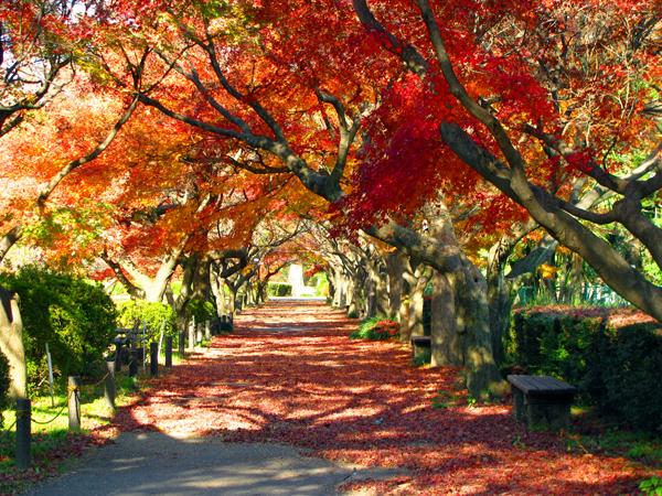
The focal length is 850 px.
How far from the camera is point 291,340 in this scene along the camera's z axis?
1406 inches

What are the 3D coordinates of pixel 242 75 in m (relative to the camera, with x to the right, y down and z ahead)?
(-2.07, -4.02, 19.86)

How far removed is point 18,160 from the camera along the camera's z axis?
2262cm

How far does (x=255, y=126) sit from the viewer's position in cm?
1962

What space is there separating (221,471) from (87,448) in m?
2.26

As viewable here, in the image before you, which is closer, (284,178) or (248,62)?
(248,62)

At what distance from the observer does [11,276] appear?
17.4m

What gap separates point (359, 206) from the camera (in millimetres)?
12484

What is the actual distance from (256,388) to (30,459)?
9.07 metres

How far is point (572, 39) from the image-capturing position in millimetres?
12406

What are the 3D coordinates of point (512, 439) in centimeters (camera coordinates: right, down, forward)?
(242, 255, 1134)

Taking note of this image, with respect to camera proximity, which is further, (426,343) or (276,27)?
(426,343)

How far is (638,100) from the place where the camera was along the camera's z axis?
36.1ft

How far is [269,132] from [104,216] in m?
4.92

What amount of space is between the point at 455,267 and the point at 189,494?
8091 mm

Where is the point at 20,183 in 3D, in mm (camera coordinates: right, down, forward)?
(-8243, -1713, 22625)

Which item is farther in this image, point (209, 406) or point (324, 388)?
point (324, 388)

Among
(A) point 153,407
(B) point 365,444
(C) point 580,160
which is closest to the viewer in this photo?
(C) point 580,160

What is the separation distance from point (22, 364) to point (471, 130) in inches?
333

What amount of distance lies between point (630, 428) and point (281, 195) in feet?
54.8

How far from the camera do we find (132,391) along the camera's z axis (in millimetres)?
16656

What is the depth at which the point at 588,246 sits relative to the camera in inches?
312

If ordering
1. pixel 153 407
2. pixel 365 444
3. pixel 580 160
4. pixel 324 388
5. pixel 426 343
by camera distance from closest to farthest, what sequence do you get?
pixel 580 160 → pixel 365 444 → pixel 153 407 → pixel 324 388 → pixel 426 343
